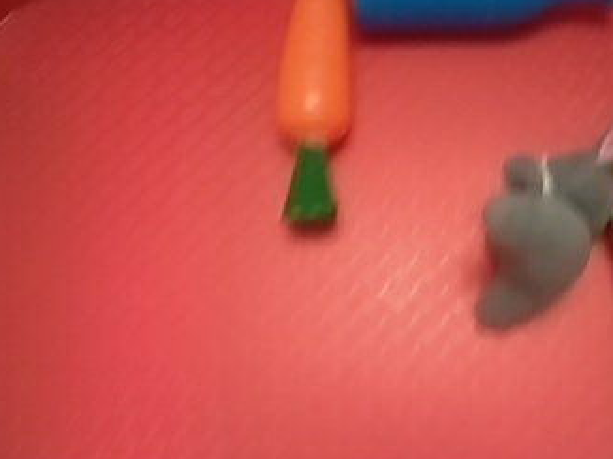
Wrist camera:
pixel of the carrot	x=316, y=51
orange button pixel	Not found.
